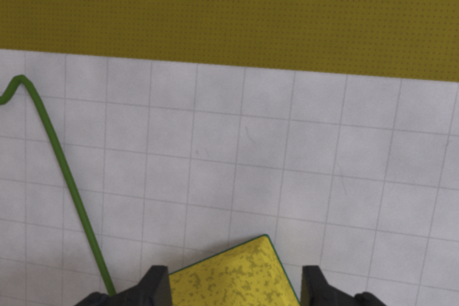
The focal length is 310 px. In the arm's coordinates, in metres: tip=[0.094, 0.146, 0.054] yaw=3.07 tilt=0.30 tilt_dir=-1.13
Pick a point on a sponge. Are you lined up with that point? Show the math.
Sponge: at (230, 303)
Going straight down, the gripper lands at: (261, 234)
Error right in the image ≈ -0.016 m
Error up in the image ≈ -0.039 m
Image right, in the arm's axes = (cos(yaw), sin(yaw)) = (cos(3.07), sin(3.07)) = (-0.997, 0.072)
Image up, in the arm's axes = (-sin(yaw), cos(yaw)) = (-0.072, -0.997)
Move = error right · image right + error up · image up = -0.016 · (-0.997, 0.072) + (-0.039) · (-0.072, -0.997) = (0.019, 0.038) m
New position = tip + move = (0.094, 0.146) + (0.019, 0.038) = (0.113, 0.184) m
Distance to move = √(0.019² + 0.038²) = 0.042 m
Lined up (within 0.02 m)? 0.042 ≥ 0.02, so no
